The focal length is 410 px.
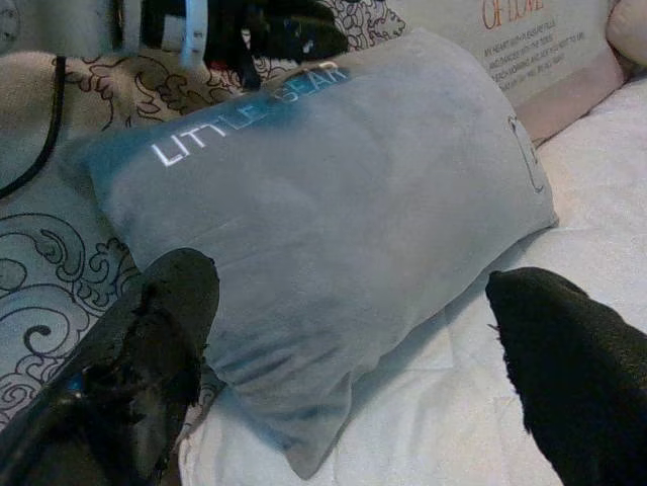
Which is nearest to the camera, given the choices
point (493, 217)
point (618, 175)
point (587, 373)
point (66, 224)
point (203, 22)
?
point (587, 373)

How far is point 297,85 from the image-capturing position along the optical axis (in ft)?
0.991

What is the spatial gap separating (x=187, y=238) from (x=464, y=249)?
219 mm

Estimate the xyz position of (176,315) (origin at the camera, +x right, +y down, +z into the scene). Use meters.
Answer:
(-0.027, 0.014, 0.077)

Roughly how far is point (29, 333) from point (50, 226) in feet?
0.229

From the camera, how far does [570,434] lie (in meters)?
0.071

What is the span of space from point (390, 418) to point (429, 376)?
4.5cm

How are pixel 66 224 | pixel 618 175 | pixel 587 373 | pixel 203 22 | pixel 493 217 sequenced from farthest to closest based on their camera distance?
pixel 618 175
pixel 493 217
pixel 66 224
pixel 203 22
pixel 587 373

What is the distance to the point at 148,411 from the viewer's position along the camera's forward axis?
0.064m

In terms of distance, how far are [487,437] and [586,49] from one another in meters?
0.806

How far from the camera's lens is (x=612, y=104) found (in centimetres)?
75.9

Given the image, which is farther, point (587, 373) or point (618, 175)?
point (618, 175)

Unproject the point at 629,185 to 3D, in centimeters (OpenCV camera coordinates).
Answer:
(37.7, -7.0, 50.5)

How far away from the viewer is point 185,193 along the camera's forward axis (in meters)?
0.253

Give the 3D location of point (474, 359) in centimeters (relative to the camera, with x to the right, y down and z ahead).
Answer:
(11.6, 9.0, 31.5)

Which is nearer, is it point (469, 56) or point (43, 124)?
point (43, 124)

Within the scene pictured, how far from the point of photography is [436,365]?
12.49 inches

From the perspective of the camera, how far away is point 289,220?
256 millimetres

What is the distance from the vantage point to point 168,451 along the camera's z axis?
0.237ft

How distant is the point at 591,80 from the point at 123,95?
844mm

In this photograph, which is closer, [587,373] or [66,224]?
[587,373]

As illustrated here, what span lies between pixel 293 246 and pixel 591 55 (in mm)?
841

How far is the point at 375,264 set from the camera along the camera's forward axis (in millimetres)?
277
